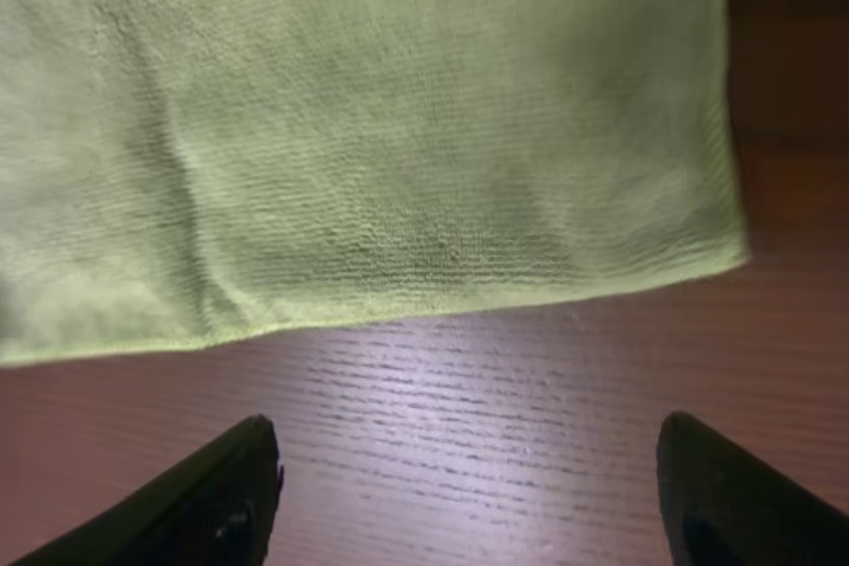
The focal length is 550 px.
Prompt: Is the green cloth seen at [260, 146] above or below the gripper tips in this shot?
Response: In the shot, the green cloth seen at [260, 146] is above the gripper tips.

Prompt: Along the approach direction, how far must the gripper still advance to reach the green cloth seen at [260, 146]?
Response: 8.3 cm ahead.

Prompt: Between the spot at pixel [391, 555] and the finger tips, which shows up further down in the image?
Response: The spot at pixel [391, 555] is further down in the image.

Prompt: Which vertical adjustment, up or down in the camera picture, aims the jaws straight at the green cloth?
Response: Nudge it up.

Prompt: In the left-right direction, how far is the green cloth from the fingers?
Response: It's 5.7 cm to the left.

